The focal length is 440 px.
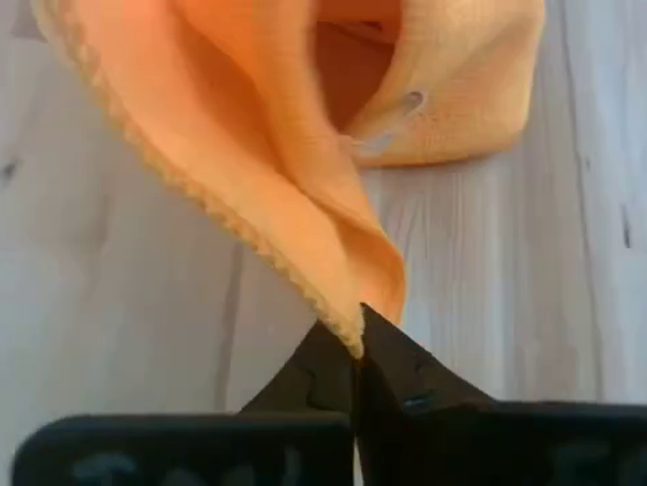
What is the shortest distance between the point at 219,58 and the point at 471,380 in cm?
12.0

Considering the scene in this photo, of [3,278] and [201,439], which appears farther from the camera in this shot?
[3,278]

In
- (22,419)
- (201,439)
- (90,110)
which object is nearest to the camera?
(201,439)

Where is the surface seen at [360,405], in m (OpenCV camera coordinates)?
(0.007, 0.031, 0.082)

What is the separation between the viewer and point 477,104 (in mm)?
143

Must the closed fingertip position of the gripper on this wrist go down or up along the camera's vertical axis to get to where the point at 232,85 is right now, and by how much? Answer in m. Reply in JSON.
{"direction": "up", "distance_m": 0.062}

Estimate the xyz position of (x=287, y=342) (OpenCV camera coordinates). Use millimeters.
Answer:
(-11, 30, 131)

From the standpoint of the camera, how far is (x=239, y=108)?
11.7 centimetres

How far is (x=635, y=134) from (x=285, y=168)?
146 millimetres

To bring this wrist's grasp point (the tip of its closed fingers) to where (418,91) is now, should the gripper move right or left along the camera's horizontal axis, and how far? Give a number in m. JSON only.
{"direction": "right", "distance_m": 0.023}

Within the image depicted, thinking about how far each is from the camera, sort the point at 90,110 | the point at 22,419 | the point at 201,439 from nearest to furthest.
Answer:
the point at 201,439 → the point at 22,419 → the point at 90,110

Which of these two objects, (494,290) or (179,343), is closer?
(179,343)

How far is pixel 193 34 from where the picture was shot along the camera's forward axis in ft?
0.37

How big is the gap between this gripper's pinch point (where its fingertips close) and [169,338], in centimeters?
5.3

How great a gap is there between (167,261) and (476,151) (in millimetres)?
110

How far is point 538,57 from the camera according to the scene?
0.18 m

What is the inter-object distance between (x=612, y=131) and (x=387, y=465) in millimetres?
168

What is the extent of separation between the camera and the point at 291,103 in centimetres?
11.7

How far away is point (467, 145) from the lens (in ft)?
0.49

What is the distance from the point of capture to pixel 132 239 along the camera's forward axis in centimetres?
13.2

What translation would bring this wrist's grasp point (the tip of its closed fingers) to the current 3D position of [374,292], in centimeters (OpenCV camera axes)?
(1.1, -0.4, 2.3)

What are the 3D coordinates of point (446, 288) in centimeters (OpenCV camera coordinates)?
(4.0, 1.5, 14.5)

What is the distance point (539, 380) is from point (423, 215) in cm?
6.4

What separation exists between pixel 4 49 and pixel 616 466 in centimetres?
18.9

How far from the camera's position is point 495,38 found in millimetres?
131

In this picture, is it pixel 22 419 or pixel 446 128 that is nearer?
pixel 22 419

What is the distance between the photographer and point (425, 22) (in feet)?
0.37
